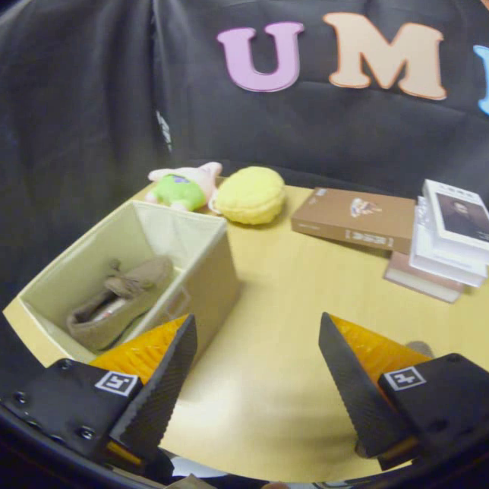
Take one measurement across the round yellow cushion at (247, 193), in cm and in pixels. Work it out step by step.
Physical size ≈ 15.8 cm
Edge pixels: (219, 188), (284, 201)
Size in the image = √((284 - 219)² + (201 - 188)²) = 66 px
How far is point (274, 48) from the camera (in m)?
0.630
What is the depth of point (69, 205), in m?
0.630
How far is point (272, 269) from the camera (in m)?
0.480
